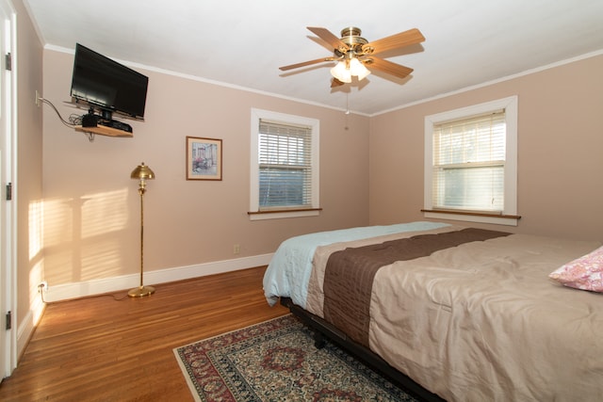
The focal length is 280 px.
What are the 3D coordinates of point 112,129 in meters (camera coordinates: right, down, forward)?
(-1.73, -0.66, 2.59)

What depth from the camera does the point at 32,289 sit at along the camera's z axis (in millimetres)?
2312

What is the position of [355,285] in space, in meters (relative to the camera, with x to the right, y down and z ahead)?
(0.31, 0.49, 1.62)

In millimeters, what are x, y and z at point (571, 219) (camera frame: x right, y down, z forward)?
(2838, 198, 2967)

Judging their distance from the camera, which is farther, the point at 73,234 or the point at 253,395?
the point at 73,234

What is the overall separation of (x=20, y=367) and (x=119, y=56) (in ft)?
9.08

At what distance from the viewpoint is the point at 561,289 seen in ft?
3.92

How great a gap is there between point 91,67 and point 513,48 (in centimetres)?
382

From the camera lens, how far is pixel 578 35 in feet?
8.15

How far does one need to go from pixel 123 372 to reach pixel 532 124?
4.41 metres

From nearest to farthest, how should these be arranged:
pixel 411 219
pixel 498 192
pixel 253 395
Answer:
pixel 253 395, pixel 498 192, pixel 411 219

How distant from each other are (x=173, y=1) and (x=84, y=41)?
4.08ft

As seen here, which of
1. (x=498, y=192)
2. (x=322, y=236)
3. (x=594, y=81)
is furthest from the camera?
(x=498, y=192)

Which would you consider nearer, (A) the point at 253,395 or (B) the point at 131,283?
(A) the point at 253,395

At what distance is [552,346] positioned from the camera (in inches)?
36.6

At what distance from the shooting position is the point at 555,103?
303 centimetres

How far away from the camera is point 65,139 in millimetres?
2760

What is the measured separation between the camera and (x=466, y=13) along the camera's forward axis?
2.17m

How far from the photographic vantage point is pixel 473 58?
2924mm

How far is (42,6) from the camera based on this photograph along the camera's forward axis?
7.01ft

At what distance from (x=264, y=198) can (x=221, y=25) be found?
7.30ft

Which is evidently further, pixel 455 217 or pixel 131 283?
pixel 455 217

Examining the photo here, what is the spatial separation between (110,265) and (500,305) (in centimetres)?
340
